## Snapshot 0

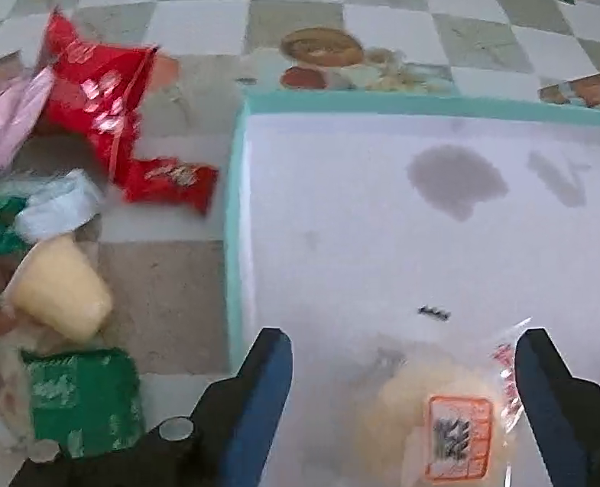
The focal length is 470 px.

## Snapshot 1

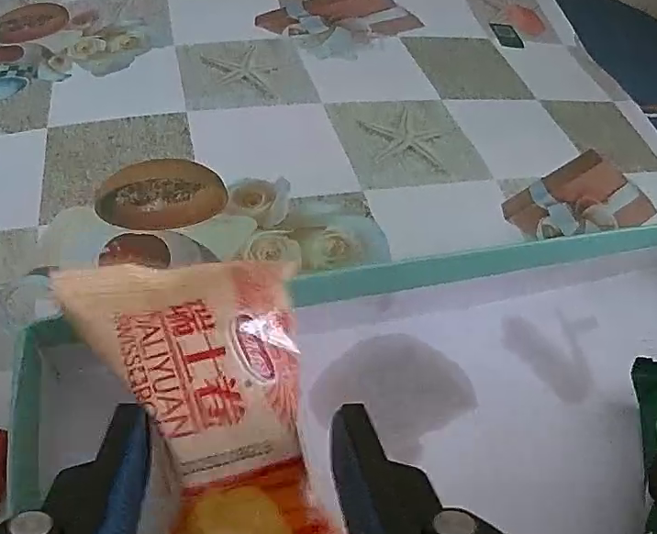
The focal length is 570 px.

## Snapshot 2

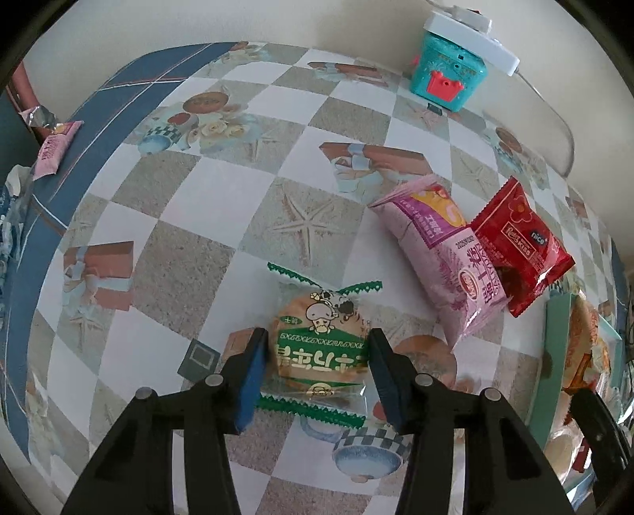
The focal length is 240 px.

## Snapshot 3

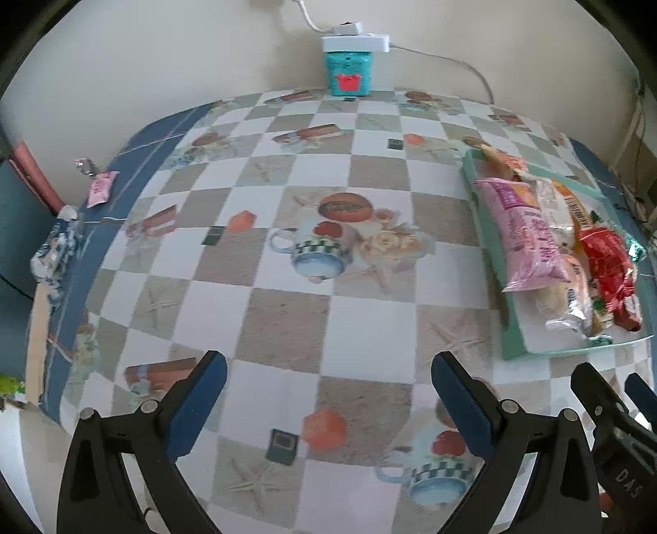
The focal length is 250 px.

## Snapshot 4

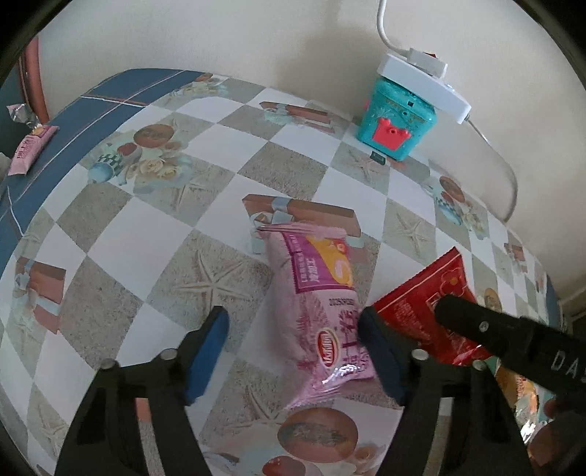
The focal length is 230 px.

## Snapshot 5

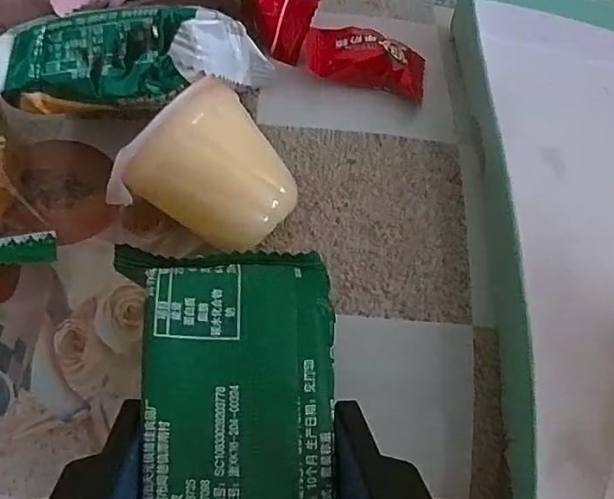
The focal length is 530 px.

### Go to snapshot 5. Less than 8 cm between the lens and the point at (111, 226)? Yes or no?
No.

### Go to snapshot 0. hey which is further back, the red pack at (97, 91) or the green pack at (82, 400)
I'd go with the red pack.

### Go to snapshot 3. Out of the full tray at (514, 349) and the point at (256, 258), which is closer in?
The full tray at (514, 349), it seems.

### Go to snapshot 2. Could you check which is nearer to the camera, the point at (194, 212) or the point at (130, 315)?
Should be the point at (130, 315).

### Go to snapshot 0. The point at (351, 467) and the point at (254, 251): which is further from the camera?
The point at (254, 251), I'd say.

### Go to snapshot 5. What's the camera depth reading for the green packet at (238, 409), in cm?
The green packet at (238, 409) sits about 10.4 cm away.

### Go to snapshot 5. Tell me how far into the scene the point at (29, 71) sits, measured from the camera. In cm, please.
12.0 cm, roughly.

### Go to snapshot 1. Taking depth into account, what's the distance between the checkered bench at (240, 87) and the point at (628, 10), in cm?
The distance is about 41.4 cm.

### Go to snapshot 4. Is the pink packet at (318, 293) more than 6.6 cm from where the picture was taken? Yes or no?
Yes.

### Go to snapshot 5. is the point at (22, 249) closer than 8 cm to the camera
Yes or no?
No.

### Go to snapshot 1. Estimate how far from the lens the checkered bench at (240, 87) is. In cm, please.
It's about 27.2 cm away.

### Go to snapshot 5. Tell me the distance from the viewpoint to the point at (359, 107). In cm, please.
Roughly 17.5 cm.

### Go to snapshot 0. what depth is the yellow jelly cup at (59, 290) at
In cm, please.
The depth is 17.2 cm.

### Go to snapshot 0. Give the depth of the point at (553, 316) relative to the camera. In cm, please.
Roughly 20.7 cm from the viewpoint.

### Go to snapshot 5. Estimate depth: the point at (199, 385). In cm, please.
10.6 cm or so.

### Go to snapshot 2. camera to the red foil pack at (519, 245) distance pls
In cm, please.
Estimated at 11.9 cm.

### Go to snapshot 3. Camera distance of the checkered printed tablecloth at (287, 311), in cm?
About 19.4 cm from the camera.

